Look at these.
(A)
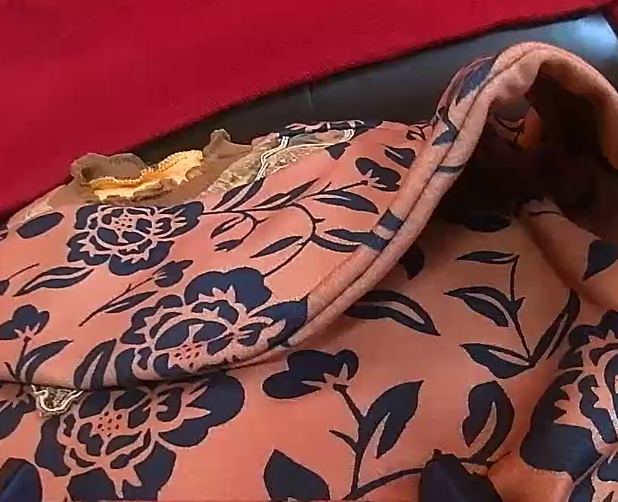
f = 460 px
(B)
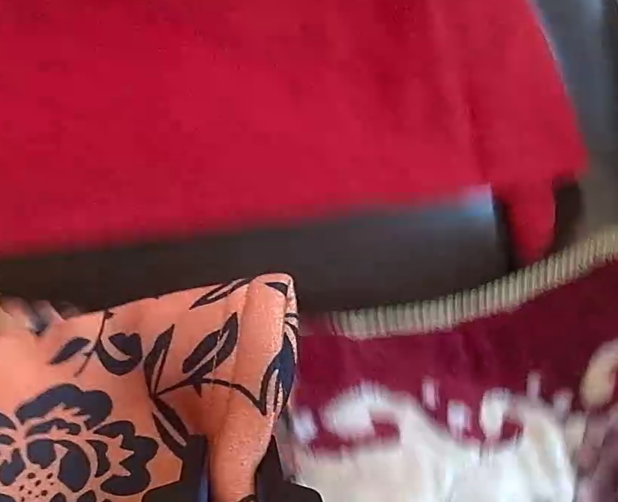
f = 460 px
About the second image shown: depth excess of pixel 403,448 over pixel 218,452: 5.7 inches
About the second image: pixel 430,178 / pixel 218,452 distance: 11.6 inches
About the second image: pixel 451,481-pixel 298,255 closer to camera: Pixel 451,481
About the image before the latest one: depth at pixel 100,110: 15.7 inches
